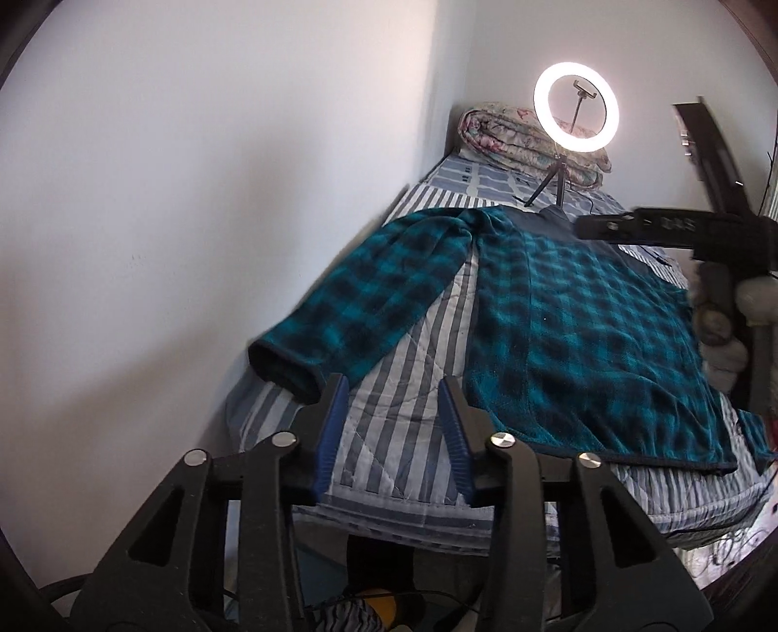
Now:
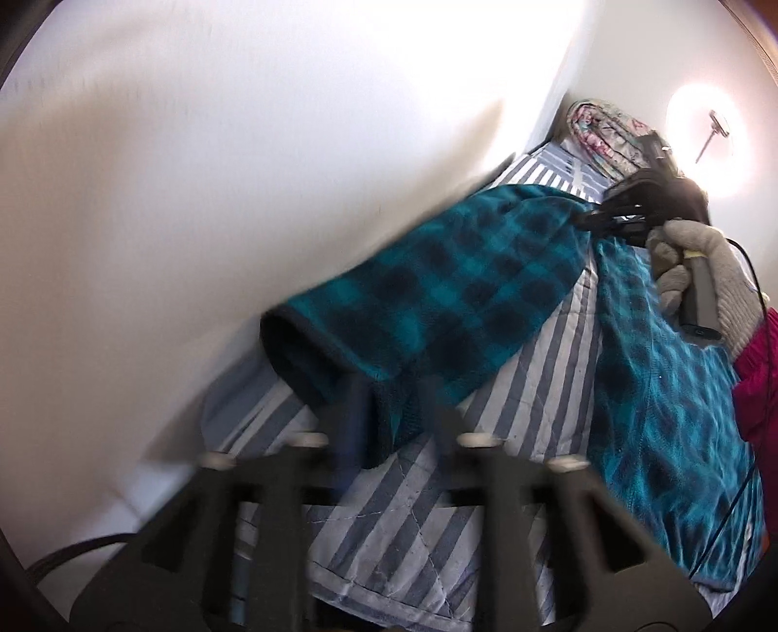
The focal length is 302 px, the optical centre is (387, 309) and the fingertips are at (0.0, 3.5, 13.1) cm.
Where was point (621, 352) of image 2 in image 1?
[489, 310]
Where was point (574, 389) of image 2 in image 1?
[459, 345]
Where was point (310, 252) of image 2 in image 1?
[265, 306]
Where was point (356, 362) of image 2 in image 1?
[302, 359]
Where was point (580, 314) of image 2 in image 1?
[460, 296]
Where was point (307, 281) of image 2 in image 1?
[268, 323]
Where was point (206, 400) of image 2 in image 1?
[227, 405]
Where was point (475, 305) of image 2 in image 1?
[373, 312]
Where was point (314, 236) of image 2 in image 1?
[264, 297]
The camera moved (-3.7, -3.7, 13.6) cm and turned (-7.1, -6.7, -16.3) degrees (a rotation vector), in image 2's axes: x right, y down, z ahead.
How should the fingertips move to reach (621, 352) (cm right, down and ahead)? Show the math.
In image 1: (489, 310)
Lens distortion: too large to triangulate
Depth by eye ≈ 20.2 cm
Right of the camera ≈ 20.3 cm
Down from the camera ≈ 3.7 cm
Offset = (right, down, depth) − fingertips = (20.3, 3.7, 20.2) − (0.0, 3.5, 13.1) = (20.3, 0.2, 7.1) cm
Would closing now pinch that exact spot? no
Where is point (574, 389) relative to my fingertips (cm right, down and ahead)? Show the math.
In image 1: (459, 345)
Lens distortion: too large to triangulate
Depth by eye ≈ 20.2 cm
Right of the camera ≈ 15.1 cm
Down from the camera ≈ 6.5 cm
Offset = (right, down, depth) − fingertips = (15.1, 6.5, 20.2) − (0.0, 3.5, 13.1) = (15.1, 3.0, 7.1) cm
Would closing now pinch that exact spot? no
